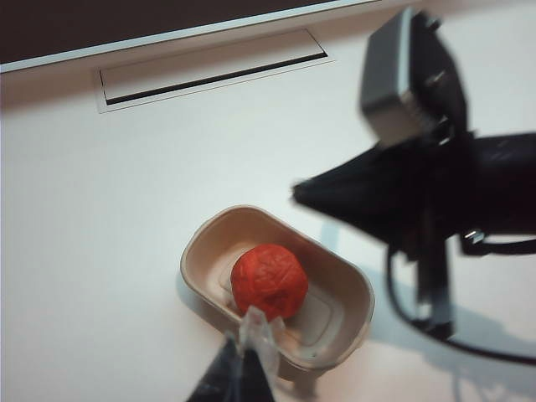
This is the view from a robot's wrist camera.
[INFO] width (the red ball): 3 inches
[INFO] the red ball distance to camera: 13 inches
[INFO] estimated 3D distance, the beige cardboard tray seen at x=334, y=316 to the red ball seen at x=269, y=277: 4 inches
